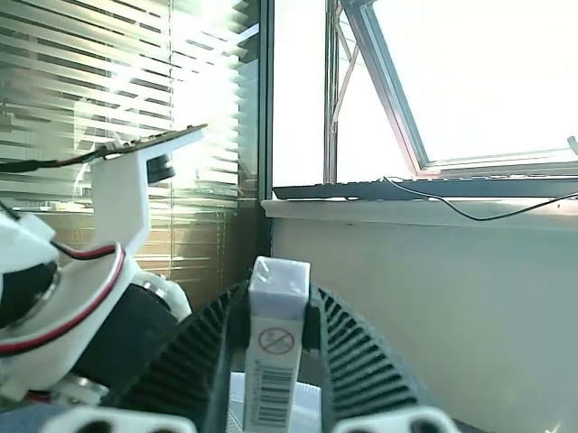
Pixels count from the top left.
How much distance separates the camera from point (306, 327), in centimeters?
Approximately 11.8 cm.
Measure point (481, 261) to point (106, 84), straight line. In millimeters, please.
Approximately 600 mm.
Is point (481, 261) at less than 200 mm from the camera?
No.
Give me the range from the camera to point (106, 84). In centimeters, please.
Approximately 64.1 cm.
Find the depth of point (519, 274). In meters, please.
Approximately 0.444 m.
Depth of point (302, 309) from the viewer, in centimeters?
Approximately 11.7 cm.
